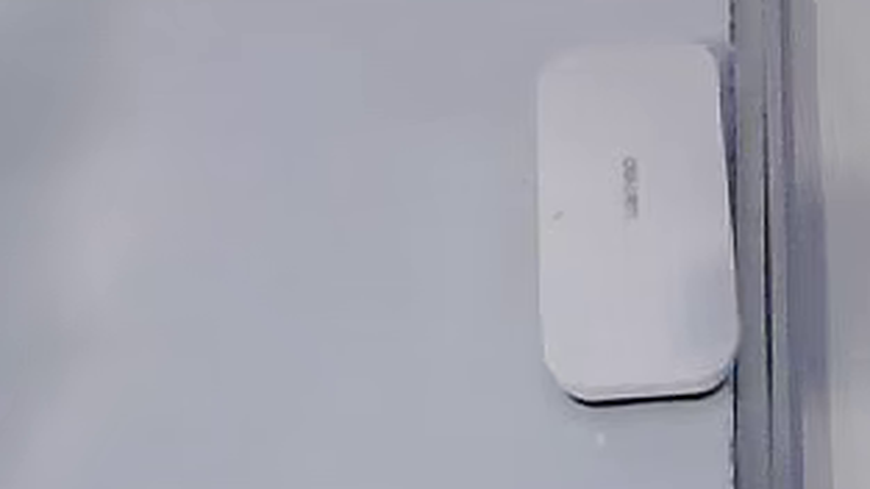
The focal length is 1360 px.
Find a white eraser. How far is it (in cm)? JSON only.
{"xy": [635, 170], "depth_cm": 44.9}
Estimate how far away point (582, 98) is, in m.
0.465
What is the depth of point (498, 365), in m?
0.459
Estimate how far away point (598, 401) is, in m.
0.446
